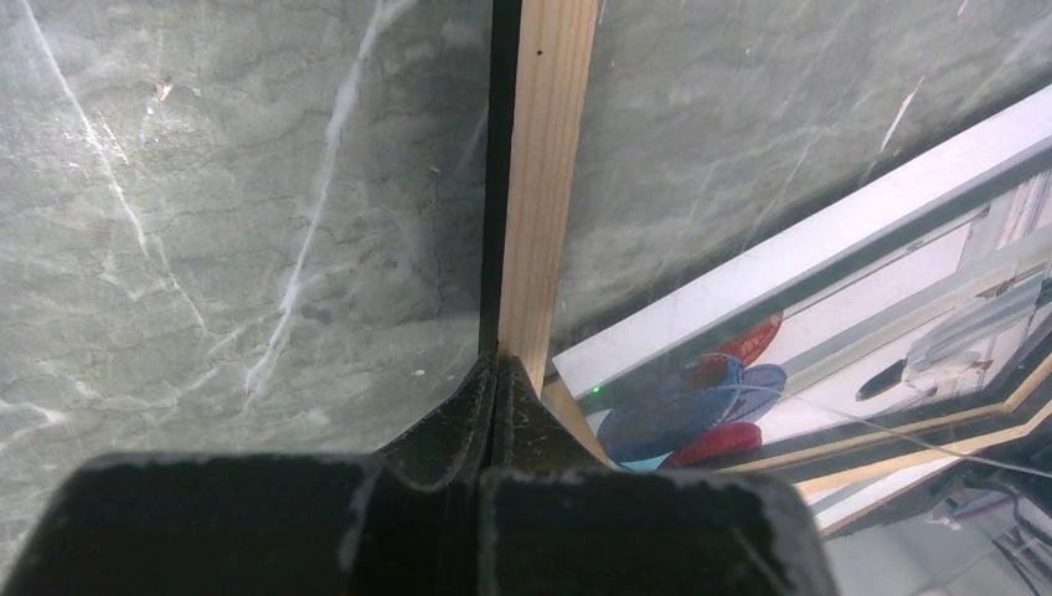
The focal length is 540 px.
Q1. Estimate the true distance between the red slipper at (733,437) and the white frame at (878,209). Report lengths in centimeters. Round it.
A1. 12 cm

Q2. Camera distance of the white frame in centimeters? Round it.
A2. 19 cm

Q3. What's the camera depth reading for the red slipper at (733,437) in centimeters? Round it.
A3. 26 cm

